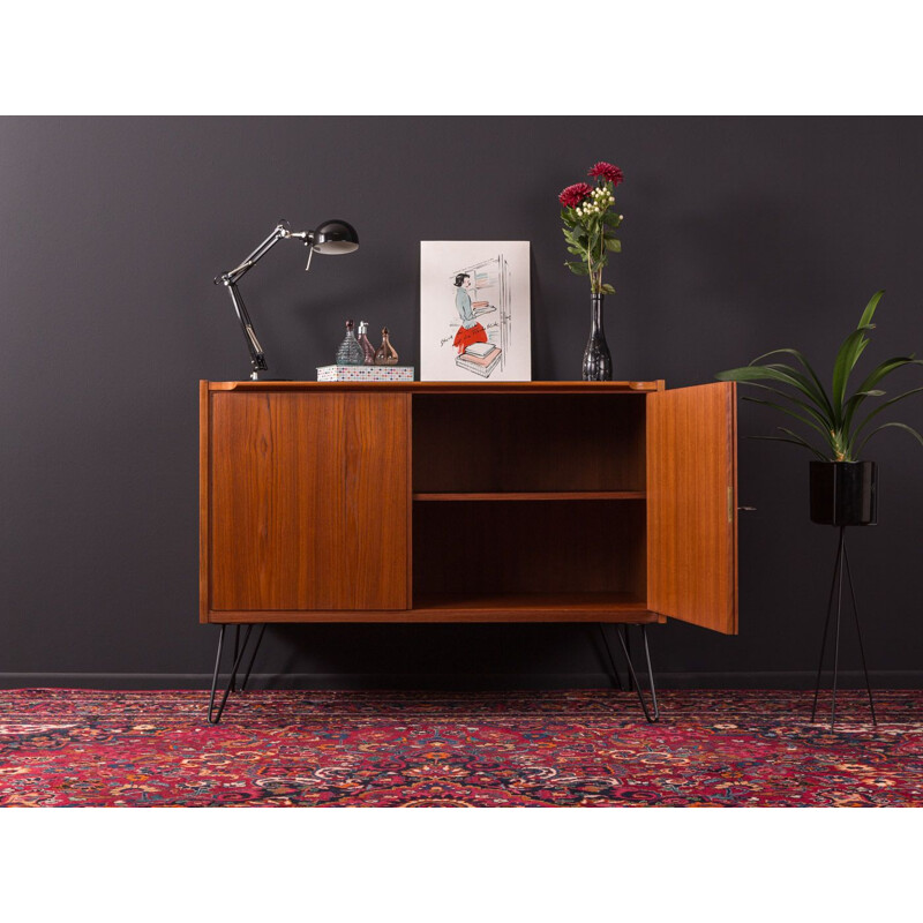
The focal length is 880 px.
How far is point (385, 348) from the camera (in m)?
3.066
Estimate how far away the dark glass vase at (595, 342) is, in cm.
306.4
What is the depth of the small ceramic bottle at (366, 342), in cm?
307.6
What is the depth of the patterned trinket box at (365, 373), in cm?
289.8
